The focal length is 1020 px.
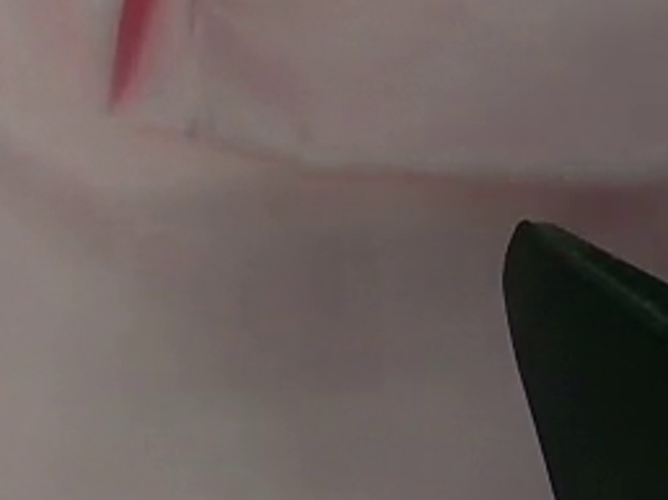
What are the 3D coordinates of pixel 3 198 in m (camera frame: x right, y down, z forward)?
(-0.077, -0.012, 0.232)

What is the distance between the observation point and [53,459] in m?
0.236

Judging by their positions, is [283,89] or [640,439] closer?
[640,439]

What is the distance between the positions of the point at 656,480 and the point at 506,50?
12.6 cm

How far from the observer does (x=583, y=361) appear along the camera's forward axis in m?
0.121

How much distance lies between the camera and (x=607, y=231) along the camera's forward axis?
214 millimetres

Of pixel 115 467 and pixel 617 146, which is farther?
pixel 115 467

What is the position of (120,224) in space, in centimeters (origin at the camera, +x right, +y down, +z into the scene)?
(-4.8, -0.6, 22.8)

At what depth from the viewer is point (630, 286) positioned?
0.381 feet

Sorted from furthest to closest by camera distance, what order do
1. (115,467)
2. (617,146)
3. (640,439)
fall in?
(115,467)
(617,146)
(640,439)

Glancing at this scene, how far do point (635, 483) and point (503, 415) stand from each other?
11.2 centimetres

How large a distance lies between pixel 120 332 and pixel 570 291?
5.15 inches

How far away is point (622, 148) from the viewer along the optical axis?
0.212m

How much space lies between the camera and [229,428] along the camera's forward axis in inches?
9.02

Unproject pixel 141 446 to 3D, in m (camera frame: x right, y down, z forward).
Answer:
(-0.043, 0.043, 0.232)

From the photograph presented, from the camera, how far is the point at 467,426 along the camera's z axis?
222 mm

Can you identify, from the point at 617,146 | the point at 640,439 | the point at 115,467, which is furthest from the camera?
the point at 115,467

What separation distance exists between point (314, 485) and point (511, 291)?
0.093 metres

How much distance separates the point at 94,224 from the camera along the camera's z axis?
0.229 metres

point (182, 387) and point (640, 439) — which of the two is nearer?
point (640, 439)

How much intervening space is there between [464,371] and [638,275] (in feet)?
0.334

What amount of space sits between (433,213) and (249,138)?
0.042 metres

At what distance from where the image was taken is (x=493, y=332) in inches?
8.63
